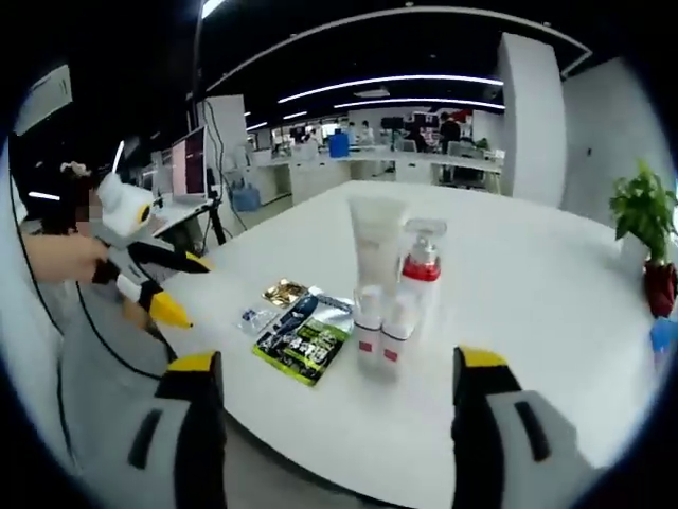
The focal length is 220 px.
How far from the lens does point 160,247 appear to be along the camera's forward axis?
23.1 centimetres

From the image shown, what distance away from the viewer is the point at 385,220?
0.205m

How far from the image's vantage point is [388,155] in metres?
2.680

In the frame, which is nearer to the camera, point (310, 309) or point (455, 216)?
point (310, 309)

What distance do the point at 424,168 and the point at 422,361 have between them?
7.459ft

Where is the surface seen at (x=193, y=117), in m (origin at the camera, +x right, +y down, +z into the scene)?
(-0.526, -0.497, 0.571)

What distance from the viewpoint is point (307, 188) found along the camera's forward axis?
2.938m

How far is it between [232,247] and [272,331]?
1.251ft

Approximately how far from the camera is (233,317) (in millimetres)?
343

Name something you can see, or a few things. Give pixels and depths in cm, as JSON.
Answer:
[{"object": "red-collared pump bottle", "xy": [420, 286], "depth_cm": 20.0}, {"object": "tall white tube", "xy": [373, 278], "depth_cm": 23.4}]

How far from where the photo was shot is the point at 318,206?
33.62 inches

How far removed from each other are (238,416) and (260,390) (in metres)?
0.045

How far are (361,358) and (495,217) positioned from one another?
0.690m

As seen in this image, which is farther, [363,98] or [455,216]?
[363,98]

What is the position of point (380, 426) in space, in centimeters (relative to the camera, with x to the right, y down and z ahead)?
(4.4, 17.7, 17.3)

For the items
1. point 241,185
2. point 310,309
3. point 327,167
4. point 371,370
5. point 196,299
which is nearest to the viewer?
point 371,370

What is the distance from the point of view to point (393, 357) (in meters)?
0.200

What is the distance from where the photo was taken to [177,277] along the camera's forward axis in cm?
47.6
